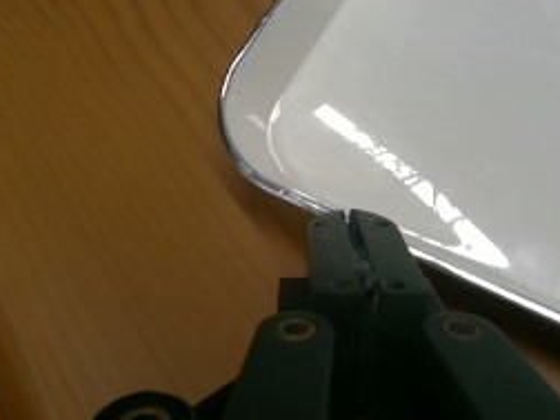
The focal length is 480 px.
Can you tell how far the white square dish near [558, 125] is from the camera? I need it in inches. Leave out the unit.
4.8

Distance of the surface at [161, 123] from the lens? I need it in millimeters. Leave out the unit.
157

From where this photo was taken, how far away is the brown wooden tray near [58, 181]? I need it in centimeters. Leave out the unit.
15.9

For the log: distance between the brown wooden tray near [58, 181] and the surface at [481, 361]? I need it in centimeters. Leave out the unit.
14.1

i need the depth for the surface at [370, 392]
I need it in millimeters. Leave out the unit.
73

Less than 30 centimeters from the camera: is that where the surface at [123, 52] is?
yes

